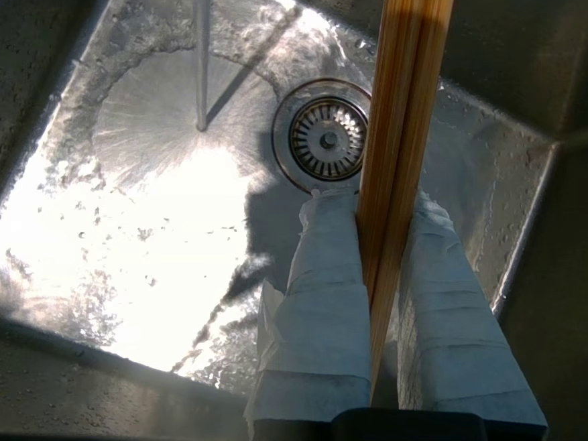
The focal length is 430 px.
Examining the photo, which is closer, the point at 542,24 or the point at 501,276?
the point at 542,24

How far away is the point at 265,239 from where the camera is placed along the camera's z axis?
0.422m

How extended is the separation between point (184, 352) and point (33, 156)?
0.717ft

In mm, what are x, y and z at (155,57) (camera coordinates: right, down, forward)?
(-129, -153, 420)

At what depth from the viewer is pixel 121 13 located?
16.48 inches

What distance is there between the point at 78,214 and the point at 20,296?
0.282ft

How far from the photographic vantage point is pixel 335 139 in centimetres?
43.9

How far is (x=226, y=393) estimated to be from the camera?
41.4cm

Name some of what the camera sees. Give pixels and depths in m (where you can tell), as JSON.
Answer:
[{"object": "drain", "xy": [328, 139], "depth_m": 0.439}, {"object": "chopsticks", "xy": [405, 85]}]

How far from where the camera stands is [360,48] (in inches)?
17.64

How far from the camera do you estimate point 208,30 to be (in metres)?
0.429

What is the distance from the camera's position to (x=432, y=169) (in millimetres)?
451

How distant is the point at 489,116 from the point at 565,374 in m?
0.274

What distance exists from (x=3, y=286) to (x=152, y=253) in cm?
12.5

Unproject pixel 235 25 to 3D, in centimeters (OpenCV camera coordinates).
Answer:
(-5.6, -19.1, 43.2)

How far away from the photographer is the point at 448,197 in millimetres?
451
